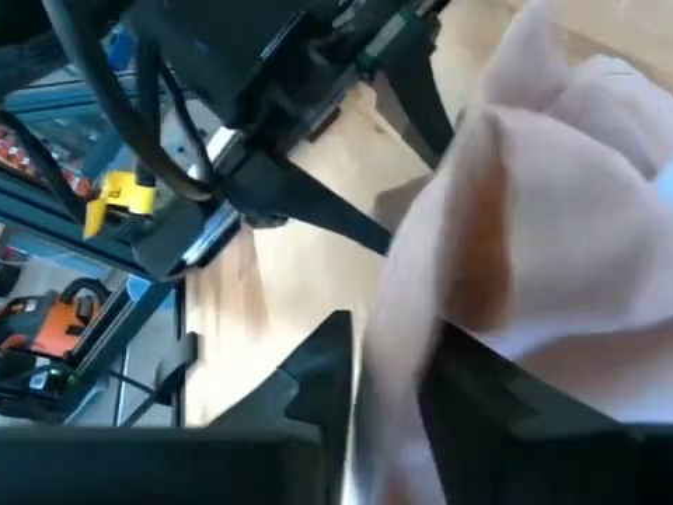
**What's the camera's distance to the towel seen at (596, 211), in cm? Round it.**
Roughly 12 cm.

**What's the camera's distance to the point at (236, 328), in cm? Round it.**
Roughly 31 cm.

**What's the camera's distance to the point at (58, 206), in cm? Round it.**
Roughly 35 cm.

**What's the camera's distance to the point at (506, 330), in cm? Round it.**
Roughly 13 cm.

